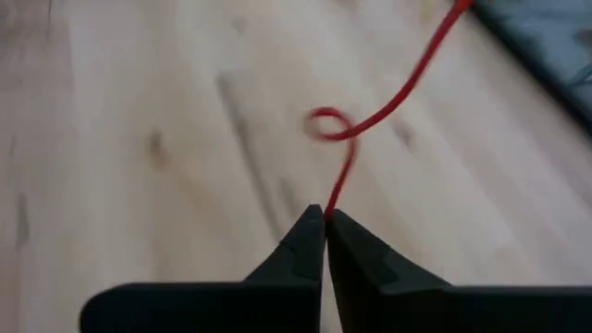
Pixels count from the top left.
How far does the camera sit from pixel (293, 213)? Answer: 0.189 metres
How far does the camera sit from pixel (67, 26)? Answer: 0.221 metres
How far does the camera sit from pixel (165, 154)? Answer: 0.187 metres
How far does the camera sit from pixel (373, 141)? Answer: 0.238 metres
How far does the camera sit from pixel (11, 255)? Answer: 0.141 metres
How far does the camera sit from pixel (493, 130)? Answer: 0.284 metres
